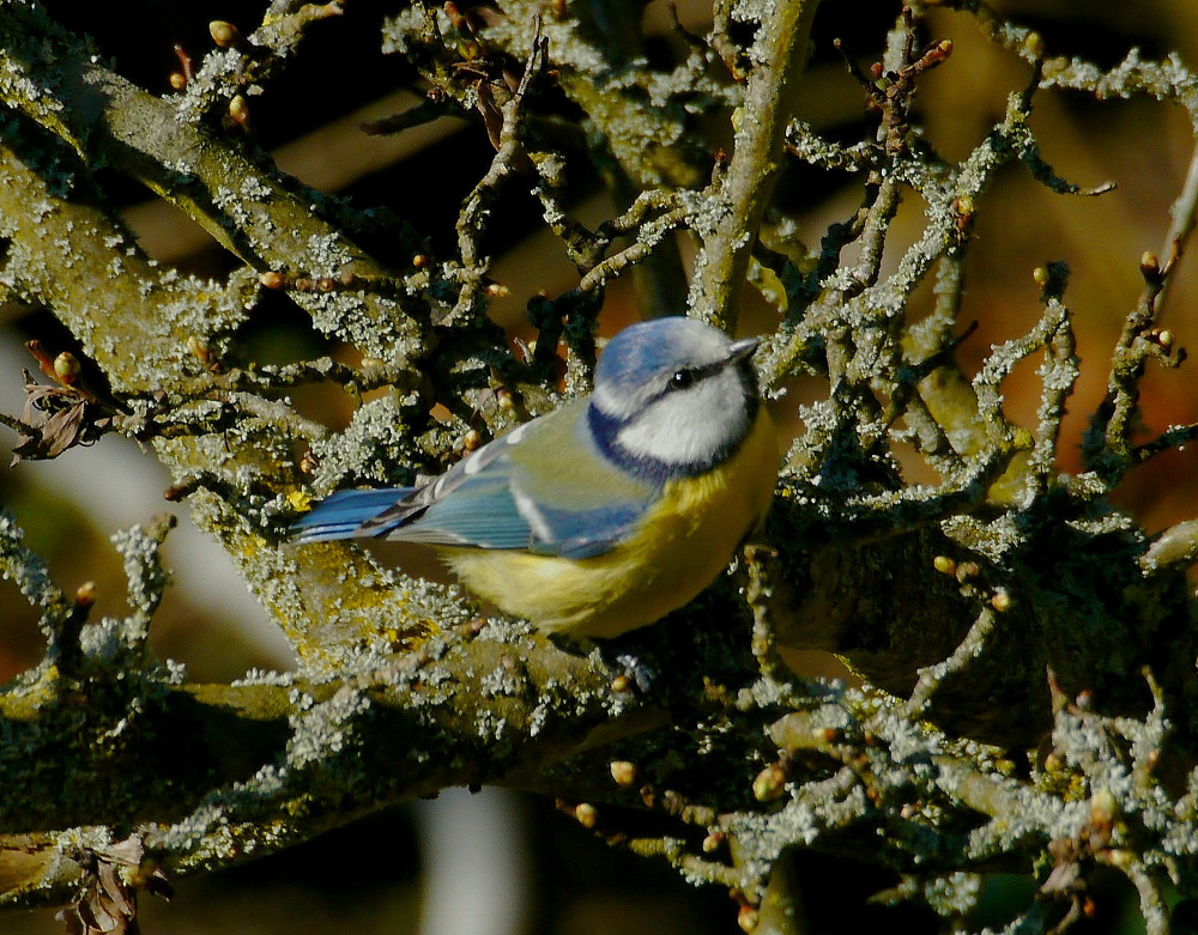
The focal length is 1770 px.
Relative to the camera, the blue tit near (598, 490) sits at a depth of 15 inches.
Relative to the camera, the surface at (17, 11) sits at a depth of 16 inches.
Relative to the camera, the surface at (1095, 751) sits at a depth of 12 inches.
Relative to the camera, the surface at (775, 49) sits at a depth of 15 inches.
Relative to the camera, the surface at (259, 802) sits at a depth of 12 inches.
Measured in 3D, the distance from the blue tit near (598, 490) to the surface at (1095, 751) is 5 inches.
